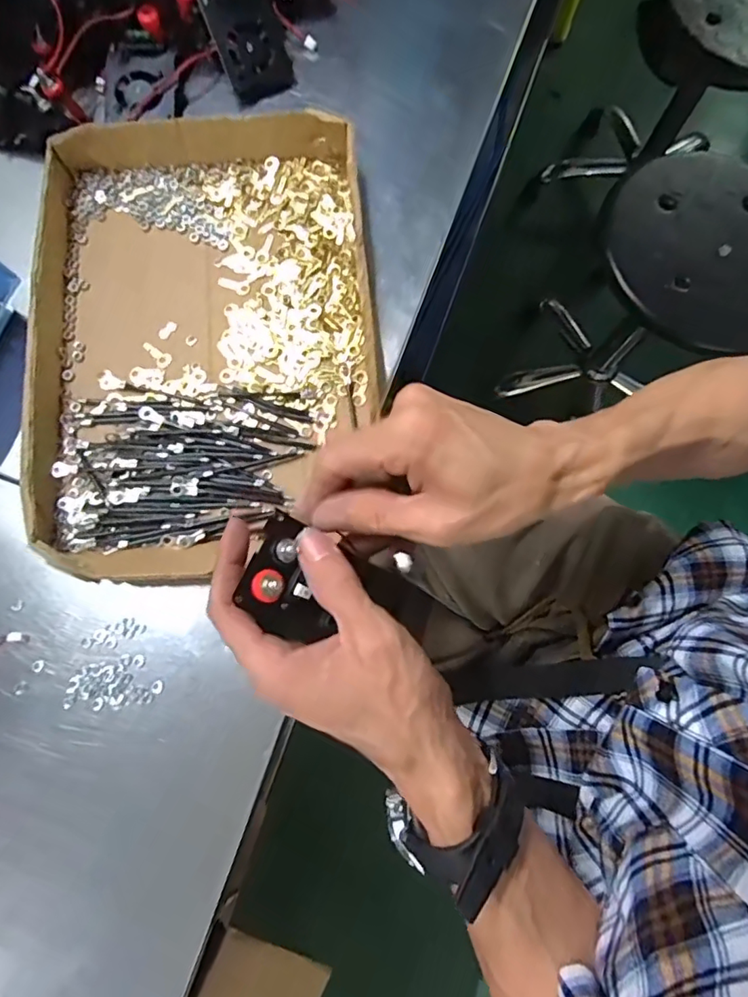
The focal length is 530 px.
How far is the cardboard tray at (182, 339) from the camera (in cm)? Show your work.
Edge pixels: (203, 118), (203, 583)
True size ≈ 32.8 cm
Size in pixels = 583 - 118 = 465 px
Depth = focal length * true size / size in pixels = 530 * 32.8 / 465 = 37.4 cm
